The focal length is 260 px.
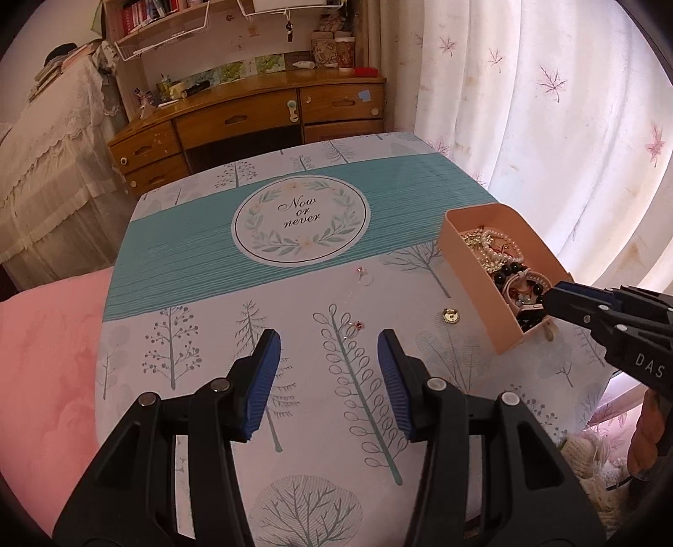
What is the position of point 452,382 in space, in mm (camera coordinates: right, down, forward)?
(118, 113, 208)

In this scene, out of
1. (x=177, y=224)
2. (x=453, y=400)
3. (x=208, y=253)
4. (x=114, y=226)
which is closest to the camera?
(x=453, y=400)

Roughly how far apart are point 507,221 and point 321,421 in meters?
0.354

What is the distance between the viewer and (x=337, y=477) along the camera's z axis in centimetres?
16.2

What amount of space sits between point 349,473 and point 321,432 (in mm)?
47

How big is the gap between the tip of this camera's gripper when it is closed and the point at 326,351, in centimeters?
12.1

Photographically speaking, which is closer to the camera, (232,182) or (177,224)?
(177,224)

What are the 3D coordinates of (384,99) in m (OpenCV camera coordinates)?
(0.222, -0.668, 0.881)

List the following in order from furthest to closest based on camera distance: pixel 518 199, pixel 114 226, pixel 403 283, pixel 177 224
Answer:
pixel 114 226 → pixel 518 199 → pixel 177 224 → pixel 403 283

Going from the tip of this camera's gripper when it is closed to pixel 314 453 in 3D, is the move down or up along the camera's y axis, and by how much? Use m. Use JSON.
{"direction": "down", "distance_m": 0.127}

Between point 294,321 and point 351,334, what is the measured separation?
2.37 inches

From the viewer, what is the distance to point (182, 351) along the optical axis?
0.241 metres

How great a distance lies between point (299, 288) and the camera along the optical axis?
290 mm

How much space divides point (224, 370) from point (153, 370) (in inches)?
3.73

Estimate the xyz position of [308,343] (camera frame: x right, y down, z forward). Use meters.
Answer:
(-0.021, 0.079, 0.247)

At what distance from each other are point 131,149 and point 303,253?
1.024m

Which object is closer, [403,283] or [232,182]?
[403,283]

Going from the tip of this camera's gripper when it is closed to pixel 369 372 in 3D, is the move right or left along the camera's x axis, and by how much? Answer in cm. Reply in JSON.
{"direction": "right", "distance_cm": 3.7}

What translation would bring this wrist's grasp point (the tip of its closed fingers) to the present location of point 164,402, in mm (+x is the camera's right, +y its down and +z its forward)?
(-57, 13, -64)

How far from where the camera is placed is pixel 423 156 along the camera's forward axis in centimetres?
48.5

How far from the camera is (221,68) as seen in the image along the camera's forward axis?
3.375 feet

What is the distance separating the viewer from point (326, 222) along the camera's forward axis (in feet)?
1.179

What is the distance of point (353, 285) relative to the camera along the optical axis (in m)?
0.289

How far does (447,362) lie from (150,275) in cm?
39.7

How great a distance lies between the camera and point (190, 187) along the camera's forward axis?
1.507 ft

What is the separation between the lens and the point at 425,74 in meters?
0.567

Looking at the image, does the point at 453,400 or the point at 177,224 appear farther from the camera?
the point at 177,224
